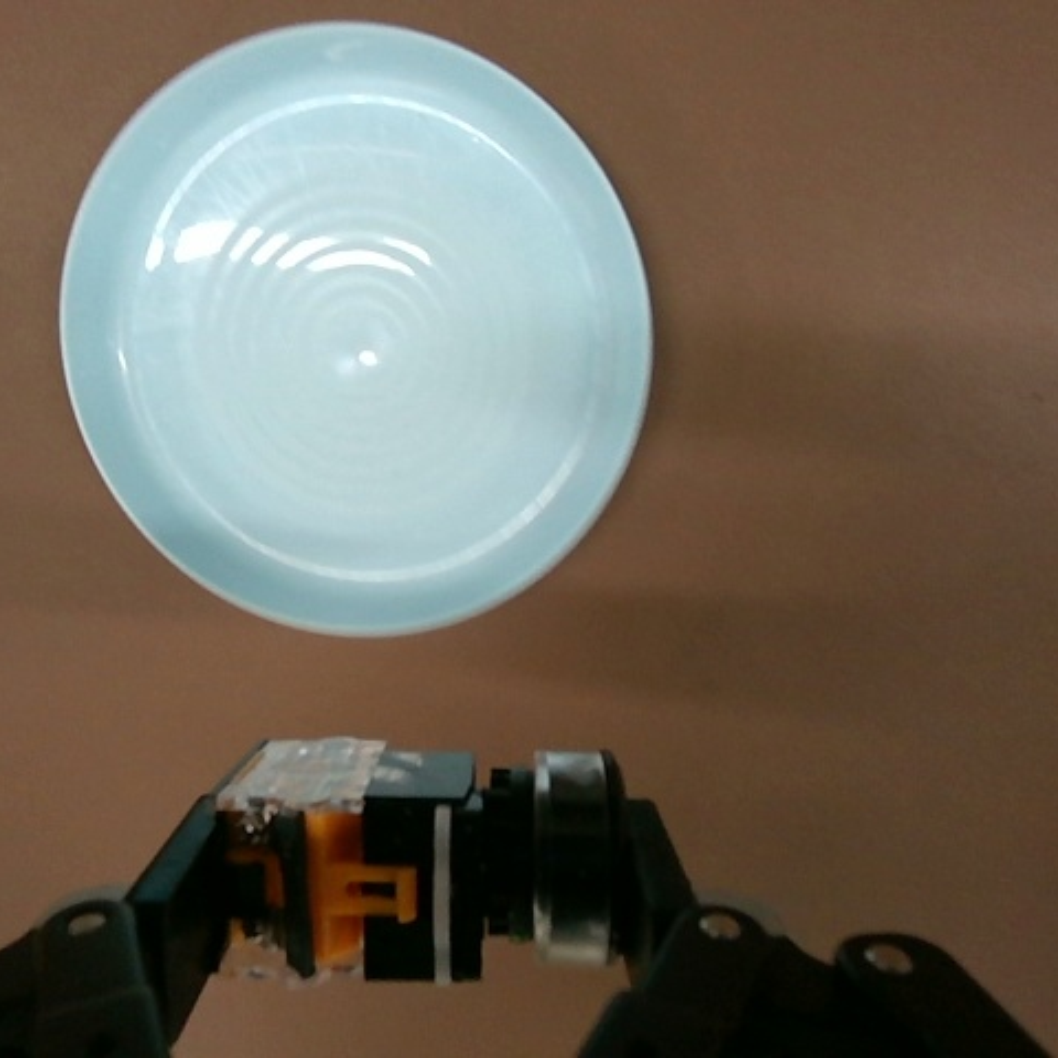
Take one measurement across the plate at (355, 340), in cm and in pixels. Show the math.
Actual size ≈ 18.3 cm
Edges: (62, 329), (649, 329)
Size in pixels = 649 − 62 = 587 px
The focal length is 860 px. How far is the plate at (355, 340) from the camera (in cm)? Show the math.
Distance from the camera = focal length × actual size / size in pixels = 860 × 18.3 / 587 = 26.8 cm
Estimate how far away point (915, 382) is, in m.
0.274
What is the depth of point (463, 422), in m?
0.279
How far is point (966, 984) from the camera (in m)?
0.100
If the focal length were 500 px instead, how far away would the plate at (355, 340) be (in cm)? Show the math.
Distance from the camera = focal length × actual size / size in pixels = 500 × 18.3 / 587 = 15.6 cm
